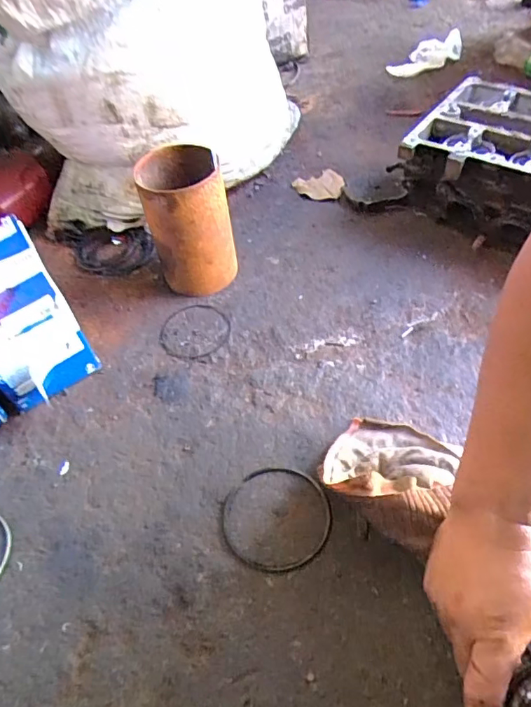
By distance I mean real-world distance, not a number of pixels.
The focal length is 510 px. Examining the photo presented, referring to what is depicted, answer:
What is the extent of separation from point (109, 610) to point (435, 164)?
24.77 inches

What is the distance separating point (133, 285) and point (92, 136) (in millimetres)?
201

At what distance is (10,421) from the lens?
56.6cm

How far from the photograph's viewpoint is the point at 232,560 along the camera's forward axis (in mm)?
447

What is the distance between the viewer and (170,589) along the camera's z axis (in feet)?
1.43

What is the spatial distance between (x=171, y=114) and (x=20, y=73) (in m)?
0.19

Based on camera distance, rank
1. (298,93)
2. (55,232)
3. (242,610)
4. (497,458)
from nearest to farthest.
(497,458) < (242,610) < (55,232) < (298,93)

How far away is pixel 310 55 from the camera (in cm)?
114.5

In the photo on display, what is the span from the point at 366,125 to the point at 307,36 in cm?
37.2

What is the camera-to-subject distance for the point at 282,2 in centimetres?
102.3

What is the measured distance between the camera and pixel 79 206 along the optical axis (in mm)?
757

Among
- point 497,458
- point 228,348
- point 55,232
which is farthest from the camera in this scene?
point 55,232

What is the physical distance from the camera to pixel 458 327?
0.61 m

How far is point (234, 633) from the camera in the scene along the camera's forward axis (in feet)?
1.35

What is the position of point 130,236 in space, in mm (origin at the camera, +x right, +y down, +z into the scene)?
(-202, -174, 756)

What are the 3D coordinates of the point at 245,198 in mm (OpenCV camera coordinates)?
(-32, -246, 801)

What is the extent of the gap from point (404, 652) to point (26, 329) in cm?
44.6

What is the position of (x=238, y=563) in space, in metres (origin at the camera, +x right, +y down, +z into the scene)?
(-0.024, 0.185, 0.446)

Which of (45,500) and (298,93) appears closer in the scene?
(45,500)

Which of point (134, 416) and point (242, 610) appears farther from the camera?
point (134, 416)

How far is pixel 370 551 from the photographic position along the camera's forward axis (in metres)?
0.44

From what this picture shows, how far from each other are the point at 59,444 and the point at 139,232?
0.35m
